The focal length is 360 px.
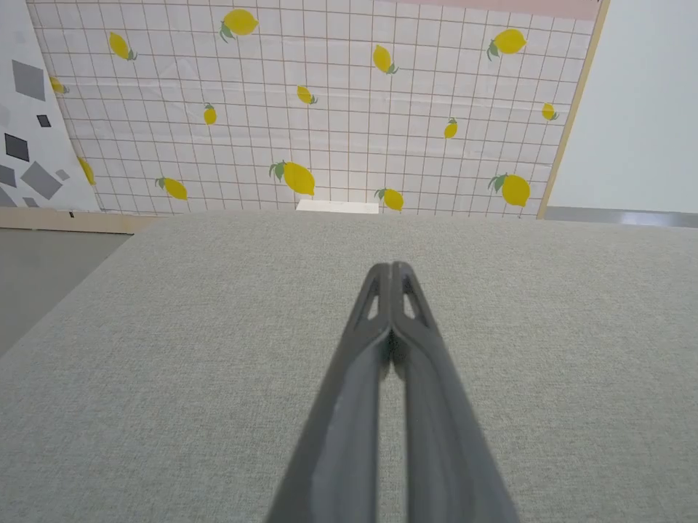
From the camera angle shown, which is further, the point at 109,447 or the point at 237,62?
the point at 237,62

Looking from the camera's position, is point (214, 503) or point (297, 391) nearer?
point (214, 503)

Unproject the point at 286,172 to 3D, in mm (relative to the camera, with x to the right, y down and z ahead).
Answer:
(-167, -239, 955)

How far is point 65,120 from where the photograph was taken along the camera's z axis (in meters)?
0.906

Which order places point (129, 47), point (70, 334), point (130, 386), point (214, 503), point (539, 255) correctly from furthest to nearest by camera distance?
point (129, 47)
point (539, 255)
point (70, 334)
point (130, 386)
point (214, 503)

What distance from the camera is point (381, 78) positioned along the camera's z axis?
80.7 cm

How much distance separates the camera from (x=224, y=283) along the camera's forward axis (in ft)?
1.125

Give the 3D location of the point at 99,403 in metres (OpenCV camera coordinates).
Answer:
(-0.163, 0.093, 0.244)

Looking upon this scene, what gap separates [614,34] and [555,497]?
1.148m

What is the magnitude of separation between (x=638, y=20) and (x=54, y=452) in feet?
4.376

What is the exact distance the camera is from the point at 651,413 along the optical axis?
8.69 inches

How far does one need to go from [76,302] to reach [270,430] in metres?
0.243

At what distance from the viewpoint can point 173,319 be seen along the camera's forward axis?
306 millimetres

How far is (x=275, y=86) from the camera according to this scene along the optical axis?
0.832m

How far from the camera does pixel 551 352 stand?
0.263m

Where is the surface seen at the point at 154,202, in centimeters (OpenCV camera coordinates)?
(-54.9, -16.9, 103.6)

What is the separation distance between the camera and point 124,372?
0.866 ft

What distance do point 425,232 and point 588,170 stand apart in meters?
0.950

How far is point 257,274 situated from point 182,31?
726 mm

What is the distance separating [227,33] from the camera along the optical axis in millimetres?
775

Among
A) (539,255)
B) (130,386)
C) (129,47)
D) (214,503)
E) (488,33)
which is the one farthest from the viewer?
(129,47)

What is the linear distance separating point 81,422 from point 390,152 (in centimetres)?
81.9
